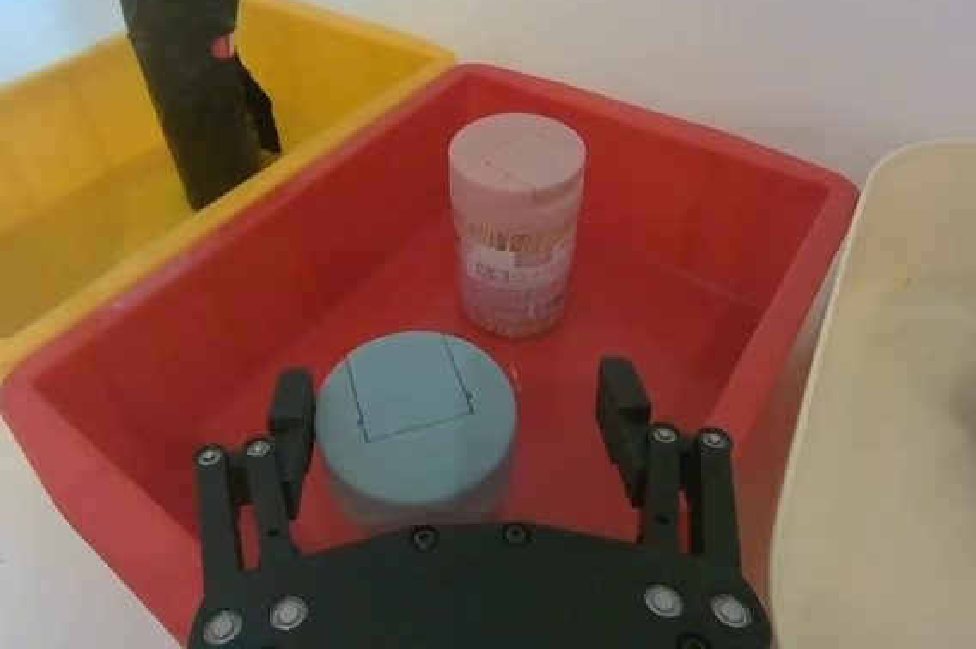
What is the true length of the pink jar, not its size in pixels (inches)? 3.5
What would you say the width of the pink jar is (inches)? 1.7
Along the viewing direction, how far away is the pink jar (inches)? 9.4
